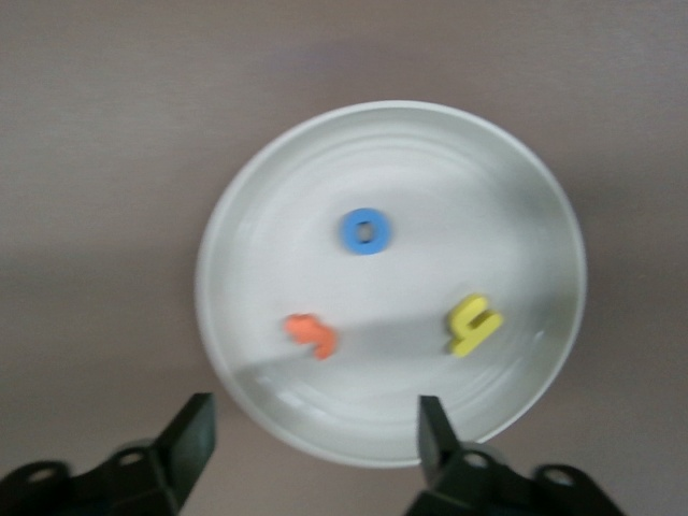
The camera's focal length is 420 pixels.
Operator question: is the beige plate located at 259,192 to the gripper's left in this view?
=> yes
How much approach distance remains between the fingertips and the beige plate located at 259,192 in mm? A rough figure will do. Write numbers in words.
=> sixty millimetres
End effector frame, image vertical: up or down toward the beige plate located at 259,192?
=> up
